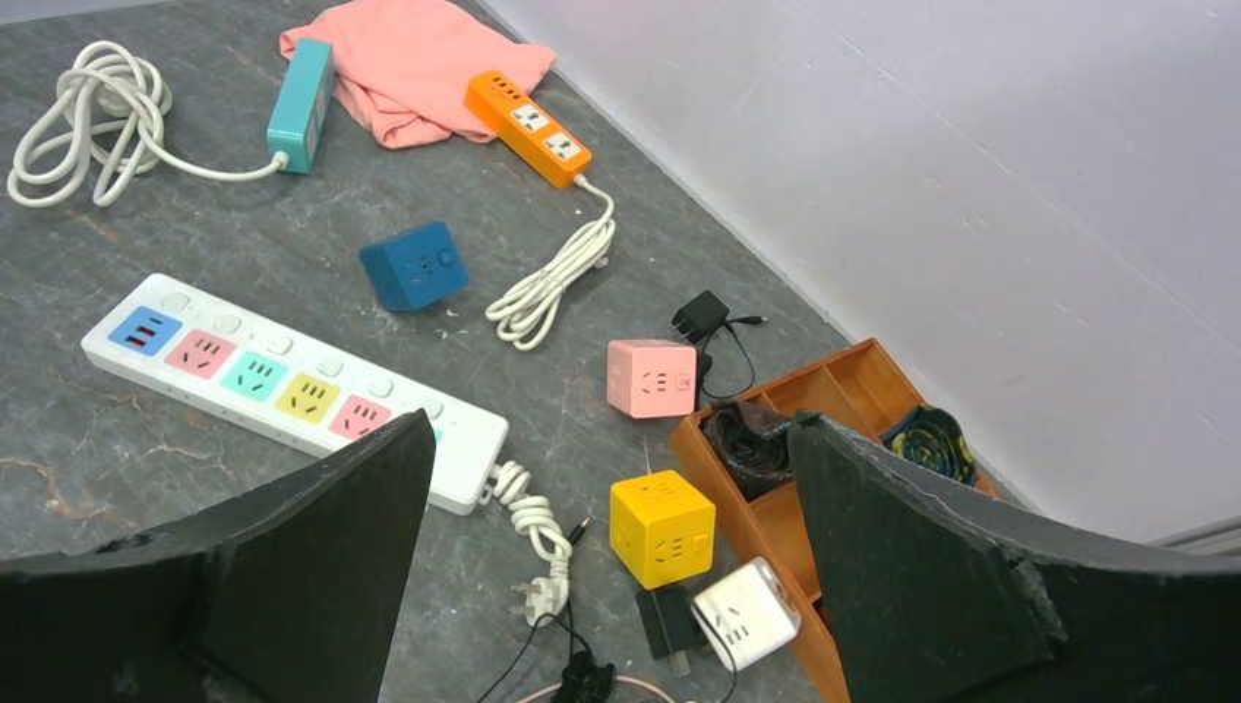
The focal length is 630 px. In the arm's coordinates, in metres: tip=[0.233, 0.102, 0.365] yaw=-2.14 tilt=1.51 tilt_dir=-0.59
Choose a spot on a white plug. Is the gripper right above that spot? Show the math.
White plug: at (751, 626)
Where the gripper would land: (458, 667)
Error right in the image ≈ 0.192 m
Error up in the image ≈ 0.027 m
Image right, in the arm's axes = (cos(yaw), sin(yaw)) = (cos(-2.14), sin(-2.14)) = (-0.539, -0.842)
Image up, in the arm's axes = (-sin(yaw), cos(yaw)) = (0.842, -0.539)
Move = error right × image right + error up × image up = 0.192 × (-0.539, -0.842) + 0.027 × (0.842, -0.539) = (-0.081, -0.176) m
Target = tip + move = (0.233, 0.102) + (-0.081, -0.176) = (0.152, -0.074) m
Length of the move = √((-0.081)² + (-0.176)²) = 0.194 m
Lined up (within 0.02 m)? 0.194 ≥ 0.02, so no
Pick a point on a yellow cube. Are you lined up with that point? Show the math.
Yellow cube: at (660, 538)
Where the gripper would land: (458, 667)
Error right in the image ≈ 0.123 m
Error up in the image ≈ 0.080 m
Image right, in the arm's axes = (cos(yaw), sin(yaw)) = (cos(-2.14), sin(-2.14)) = (-0.539, -0.842)
Image up, in the arm's axes = (-sin(yaw), cos(yaw)) = (0.842, -0.539)
Move = error right × image right + error up × image up = 0.123 × (-0.539, -0.842) + 0.080 × (0.842, -0.539) = (0.001, -0.147) m
Target = tip + move = (0.233, 0.102) + (0.001, -0.147) = (0.234, -0.045) m
Length of the move = √(0.001² + (-0.147)²) = 0.147 m
Lined up (within 0.02 m)? 0.147 ≥ 0.02, so no
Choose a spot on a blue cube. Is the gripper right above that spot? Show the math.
Blue cube: at (411, 262)
Where the gripper would land: (458, 667)
Error right in the image ≈ -0.086 m
Error up in the image ≈ 0.285 m
Image right, in the arm's axes = (cos(yaw), sin(yaw)) = (cos(-2.14), sin(-2.14)) = (-0.539, -0.842)
Image up, in the arm's axes = (-sin(yaw), cos(yaw)) = (0.842, -0.539)
Move = error right × image right + error up × image up = -0.086 × (-0.539, -0.842) + 0.285 × (0.842, -0.539) = (0.286, -0.081) m
Target = tip + move = (0.233, 0.102) + (0.286, -0.081) = (0.519, 0.021) m
Length of the move = √(0.286² + (-0.081)²) = 0.297 m
Lined up (within 0.02 m)? 0.297 ≥ 0.02, so no
